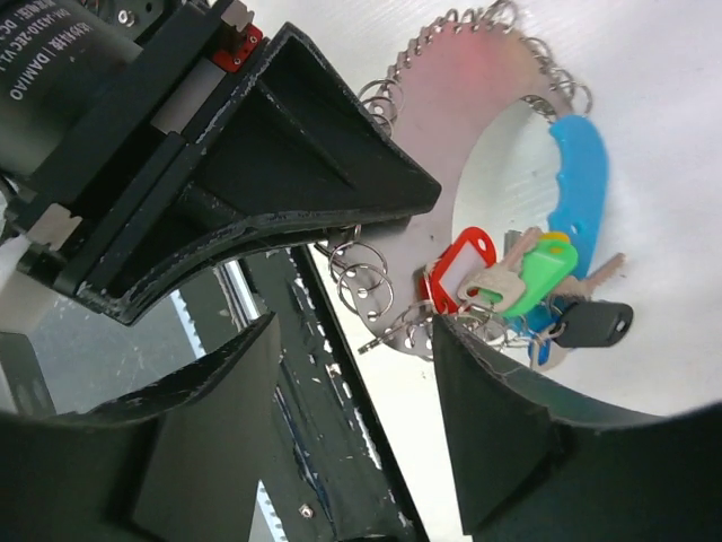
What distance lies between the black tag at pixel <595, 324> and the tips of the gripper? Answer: From the fingertips, the distance to the black tag at pixel <595, 324> comes to 10.6 centimetres.
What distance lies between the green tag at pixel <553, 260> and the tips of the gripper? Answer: From the fingertips, the distance to the green tag at pixel <553, 260> comes to 7.9 centimetres.
